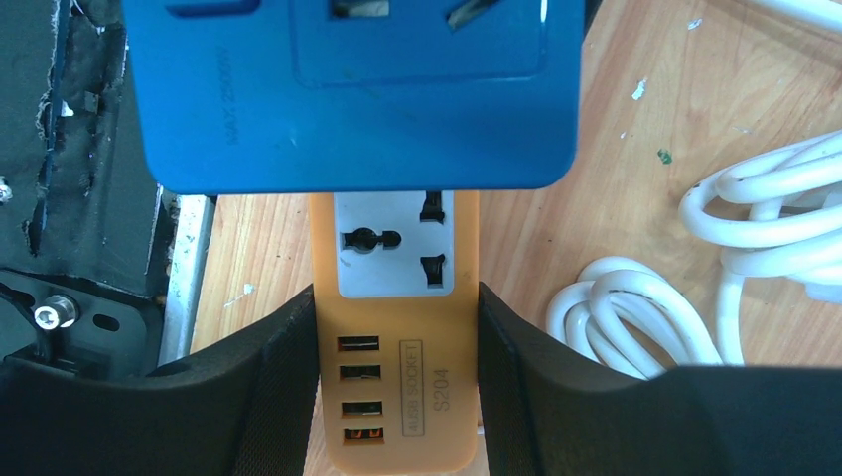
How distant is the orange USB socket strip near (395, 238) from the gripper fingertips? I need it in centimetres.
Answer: The gap is 3.4 centimetres.
